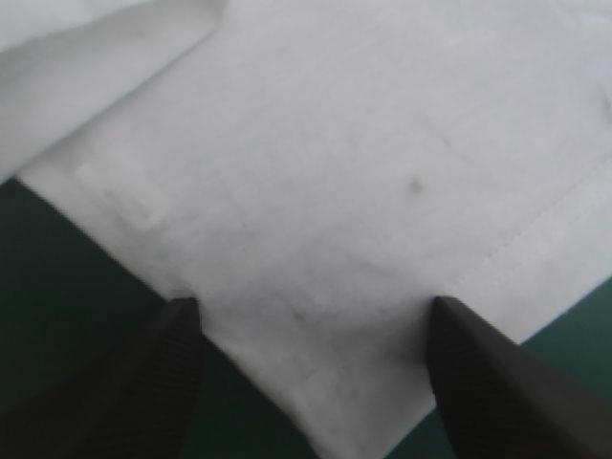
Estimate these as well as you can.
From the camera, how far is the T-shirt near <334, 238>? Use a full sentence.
In camera coordinates, the T-shirt near <334, 238> has a depth of 0.115 m.
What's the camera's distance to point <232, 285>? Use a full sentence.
Point <232, 285> sits 0.116 m from the camera.
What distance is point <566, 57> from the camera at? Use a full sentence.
The depth at point <566, 57> is 0.108 m.
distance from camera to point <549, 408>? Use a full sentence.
Along the camera's viewing axis, point <549, 408> is 0.072 m out.
